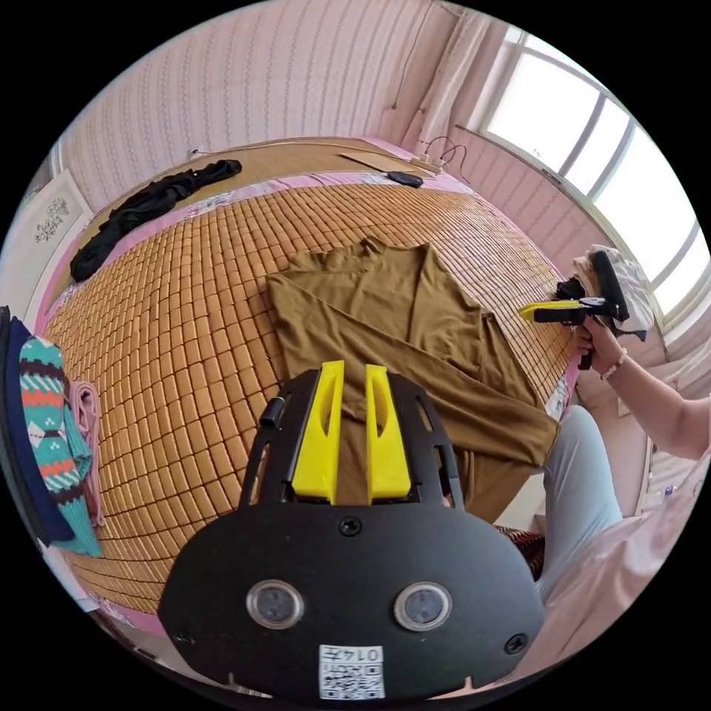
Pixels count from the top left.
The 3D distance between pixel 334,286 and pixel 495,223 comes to 92.3 cm.
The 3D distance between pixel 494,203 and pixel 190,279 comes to 202.6 cm.
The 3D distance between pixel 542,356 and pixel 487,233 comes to 52.9 cm.
